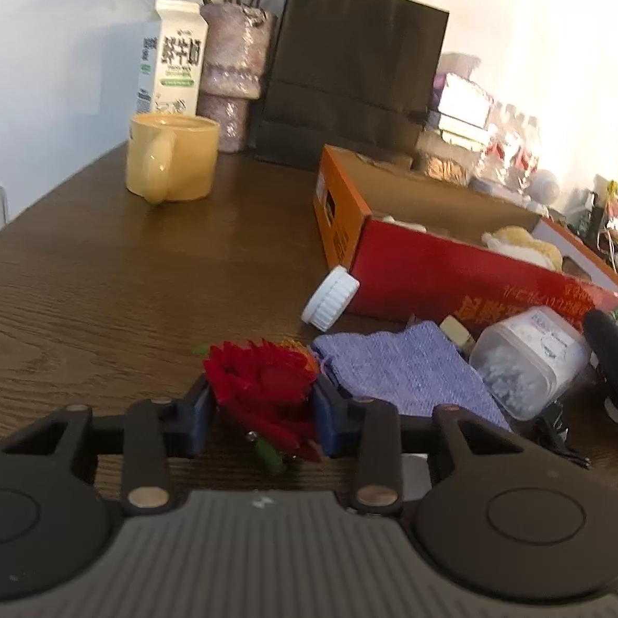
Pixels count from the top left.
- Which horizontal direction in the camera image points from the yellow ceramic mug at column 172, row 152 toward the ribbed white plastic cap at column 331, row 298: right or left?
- right
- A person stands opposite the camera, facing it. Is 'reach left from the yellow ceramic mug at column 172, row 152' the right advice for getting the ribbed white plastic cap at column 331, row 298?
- yes
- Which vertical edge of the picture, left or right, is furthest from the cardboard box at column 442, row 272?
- left
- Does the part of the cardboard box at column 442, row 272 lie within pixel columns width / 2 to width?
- yes
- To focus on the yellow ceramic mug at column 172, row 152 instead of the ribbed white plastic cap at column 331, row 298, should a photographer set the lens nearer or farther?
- farther
